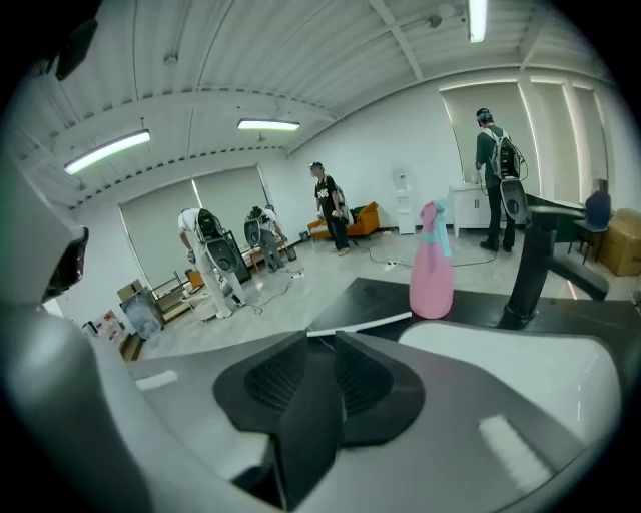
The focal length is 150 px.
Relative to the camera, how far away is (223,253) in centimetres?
168.7

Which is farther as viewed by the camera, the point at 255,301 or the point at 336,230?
the point at 336,230

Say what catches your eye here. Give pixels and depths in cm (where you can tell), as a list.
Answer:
- black stand (530, 270)
- bottle (435, 266): 20.5 cm
- blade (363, 326)

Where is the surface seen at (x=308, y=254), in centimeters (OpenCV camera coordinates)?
(-27.6, -3.1, 328.4)

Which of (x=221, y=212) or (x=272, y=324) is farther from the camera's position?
(x=221, y=212)

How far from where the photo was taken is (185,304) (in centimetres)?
227.5

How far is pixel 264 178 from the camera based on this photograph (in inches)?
142.94

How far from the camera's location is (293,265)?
9.771 ft

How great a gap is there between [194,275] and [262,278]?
4.554 feet

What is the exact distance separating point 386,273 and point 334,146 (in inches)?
122.23

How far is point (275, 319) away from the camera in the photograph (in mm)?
1585

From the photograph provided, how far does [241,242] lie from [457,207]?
14.792 feet

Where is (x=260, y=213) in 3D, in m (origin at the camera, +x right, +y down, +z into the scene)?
(-1.063, -0.745, 2.500)

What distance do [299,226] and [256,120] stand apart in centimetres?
306.2

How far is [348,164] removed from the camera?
10.148ft

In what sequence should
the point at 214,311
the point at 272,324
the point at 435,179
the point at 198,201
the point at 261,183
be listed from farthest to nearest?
the point at 261,183
the point at 198,201
the point at 435,179
the point at 214,311
the point at 272,324

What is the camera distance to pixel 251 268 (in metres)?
3.503

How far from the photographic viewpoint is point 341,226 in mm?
2533
